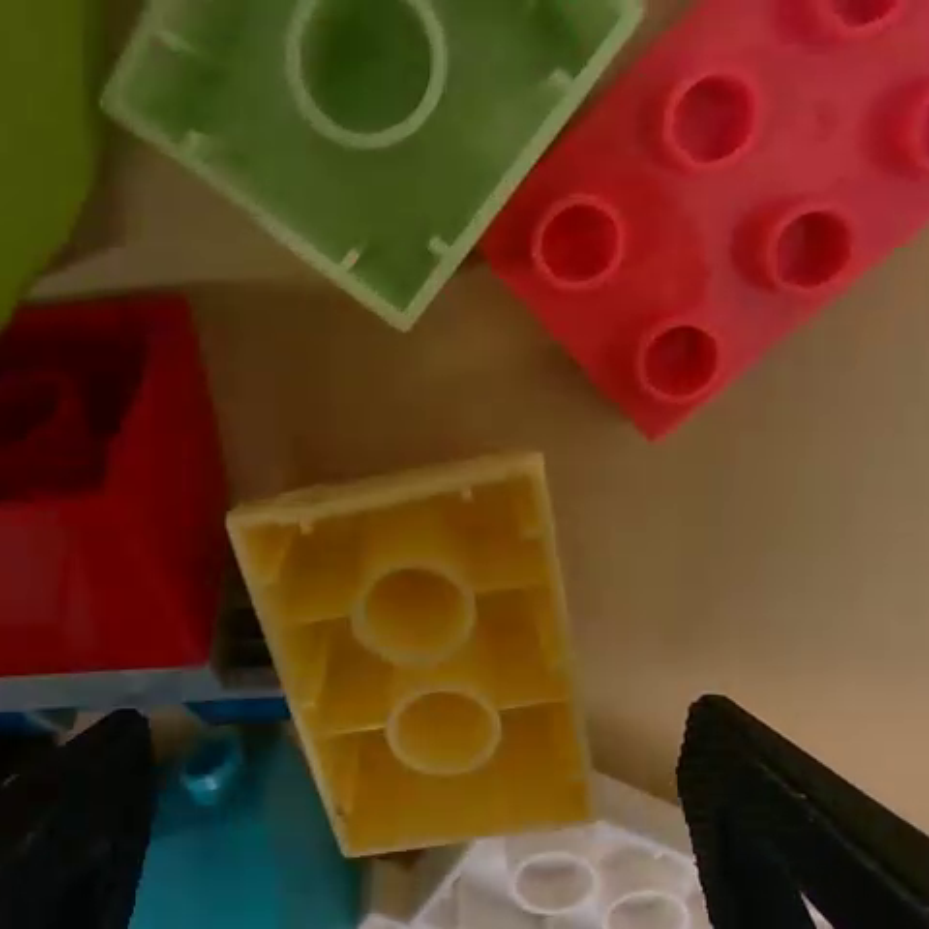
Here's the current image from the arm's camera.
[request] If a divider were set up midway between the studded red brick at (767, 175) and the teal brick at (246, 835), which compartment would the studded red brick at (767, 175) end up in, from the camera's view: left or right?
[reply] Right.
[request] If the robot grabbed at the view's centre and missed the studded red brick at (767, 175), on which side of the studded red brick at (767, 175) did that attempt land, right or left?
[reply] Left.
